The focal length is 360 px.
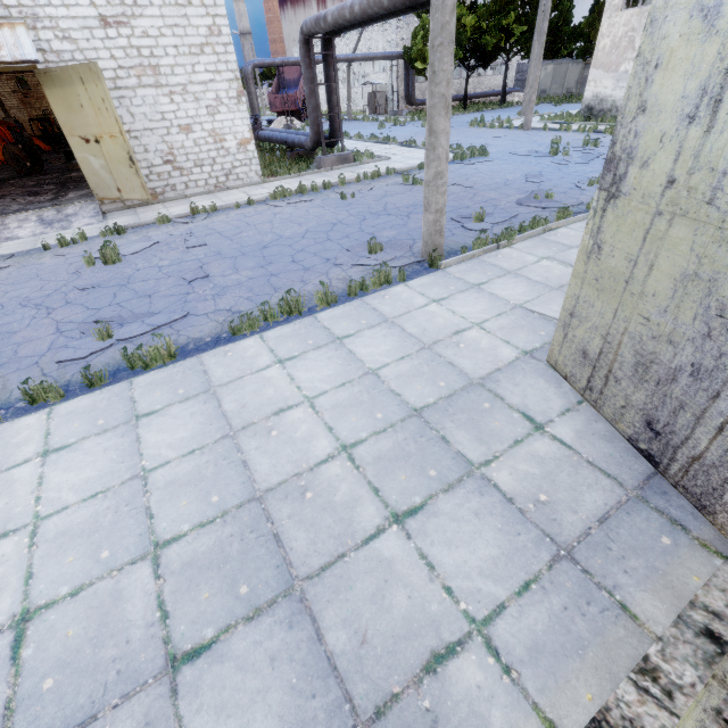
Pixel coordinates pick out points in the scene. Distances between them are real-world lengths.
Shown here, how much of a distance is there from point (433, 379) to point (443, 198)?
4241 mm

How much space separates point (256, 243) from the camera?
32.1ft

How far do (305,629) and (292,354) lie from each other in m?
3.64

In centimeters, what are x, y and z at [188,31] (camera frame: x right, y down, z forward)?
(-621, -1175, 1286)

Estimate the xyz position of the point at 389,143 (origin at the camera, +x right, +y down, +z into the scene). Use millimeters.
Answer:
(1600, -13757, 22750)

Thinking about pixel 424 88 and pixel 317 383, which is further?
pixel 424 88

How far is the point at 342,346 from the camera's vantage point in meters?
5.69

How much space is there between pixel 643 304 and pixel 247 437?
14.1 ft

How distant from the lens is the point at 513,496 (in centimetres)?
349

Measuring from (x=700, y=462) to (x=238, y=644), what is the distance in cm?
396

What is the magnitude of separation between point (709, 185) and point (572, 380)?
233 cm

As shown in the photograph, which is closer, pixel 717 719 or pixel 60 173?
pixel 717 719

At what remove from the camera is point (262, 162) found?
19047mm

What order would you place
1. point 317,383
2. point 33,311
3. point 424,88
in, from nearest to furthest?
1. point 317,383
2. point 33,311
3. point 424,88

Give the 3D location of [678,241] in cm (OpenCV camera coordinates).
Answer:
(250, -97, 289)

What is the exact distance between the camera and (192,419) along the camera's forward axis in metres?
4.64

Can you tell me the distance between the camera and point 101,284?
830 centimetres

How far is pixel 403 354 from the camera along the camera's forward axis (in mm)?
5410

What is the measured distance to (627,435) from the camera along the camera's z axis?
12.3 feet

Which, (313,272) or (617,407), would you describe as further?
(313,272)

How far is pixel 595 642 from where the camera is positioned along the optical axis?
2570 millimetres

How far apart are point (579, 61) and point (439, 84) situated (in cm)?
4909

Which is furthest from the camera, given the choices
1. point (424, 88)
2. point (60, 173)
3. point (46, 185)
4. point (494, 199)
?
point (424, 88)
